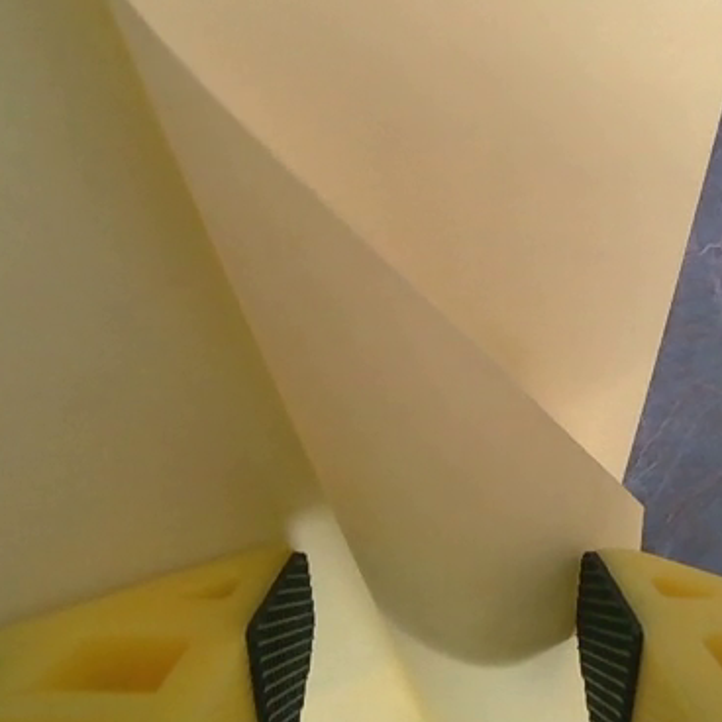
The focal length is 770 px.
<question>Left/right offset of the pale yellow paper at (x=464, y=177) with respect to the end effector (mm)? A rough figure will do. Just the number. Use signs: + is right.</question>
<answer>2</answer>
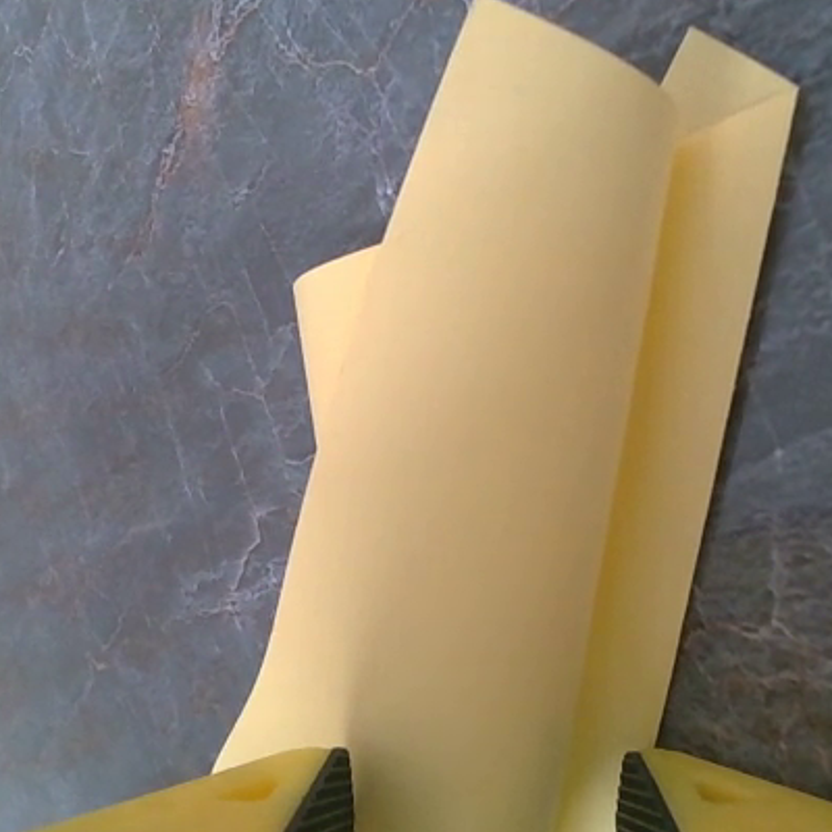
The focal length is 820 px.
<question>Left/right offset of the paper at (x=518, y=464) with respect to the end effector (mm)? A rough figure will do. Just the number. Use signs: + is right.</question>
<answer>3</answer>
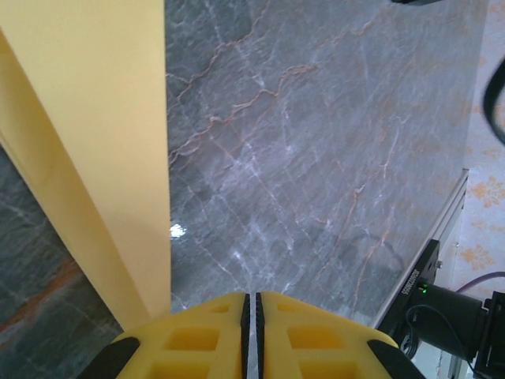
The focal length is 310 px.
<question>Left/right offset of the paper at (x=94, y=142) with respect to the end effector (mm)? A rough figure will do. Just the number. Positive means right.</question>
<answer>-36</answer>
